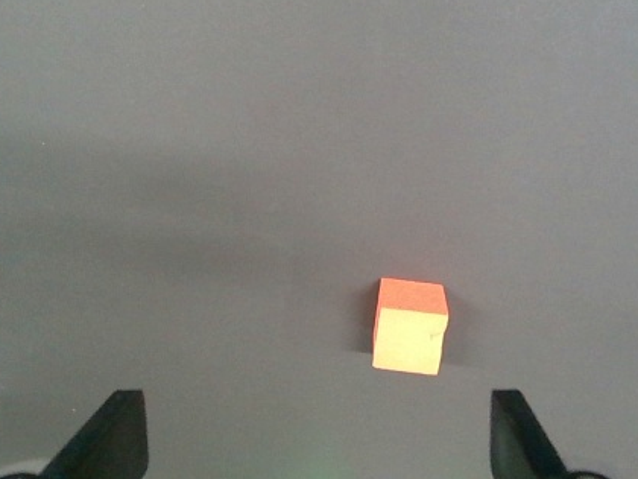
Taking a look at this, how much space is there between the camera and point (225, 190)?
1.825ft

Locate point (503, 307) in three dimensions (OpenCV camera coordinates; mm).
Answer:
(181, 66, 572)

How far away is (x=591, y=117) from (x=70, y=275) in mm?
520

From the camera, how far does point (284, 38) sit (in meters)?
0.500

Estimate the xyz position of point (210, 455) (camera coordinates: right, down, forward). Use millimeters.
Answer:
(-119, 237, 668)

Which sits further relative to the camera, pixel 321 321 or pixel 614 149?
pixel 321 321

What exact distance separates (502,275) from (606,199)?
0.389ft

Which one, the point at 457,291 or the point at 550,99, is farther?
the point at 457,291

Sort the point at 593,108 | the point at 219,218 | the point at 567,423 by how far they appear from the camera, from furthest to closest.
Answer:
the point at 567,423
the point at 219,218
the point at 593,108

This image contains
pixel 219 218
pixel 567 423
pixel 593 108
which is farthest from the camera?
pixel 567 423

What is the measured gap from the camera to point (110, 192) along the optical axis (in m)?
0.568

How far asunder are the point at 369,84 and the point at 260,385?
330 mm

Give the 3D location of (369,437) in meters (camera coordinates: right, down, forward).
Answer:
(0.055, 0.211, 0.640)

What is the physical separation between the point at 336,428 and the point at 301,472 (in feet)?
0.236

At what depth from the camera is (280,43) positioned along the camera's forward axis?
1.648ft

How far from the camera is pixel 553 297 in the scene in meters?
0.563

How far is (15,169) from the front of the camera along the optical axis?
22.38 inches

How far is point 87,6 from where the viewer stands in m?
0.507

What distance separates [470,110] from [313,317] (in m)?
0.251

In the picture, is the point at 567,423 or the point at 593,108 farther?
the point at 567,423

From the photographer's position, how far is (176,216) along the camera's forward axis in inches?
22.44

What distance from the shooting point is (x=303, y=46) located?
50.1 cm

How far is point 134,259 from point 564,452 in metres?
0.490
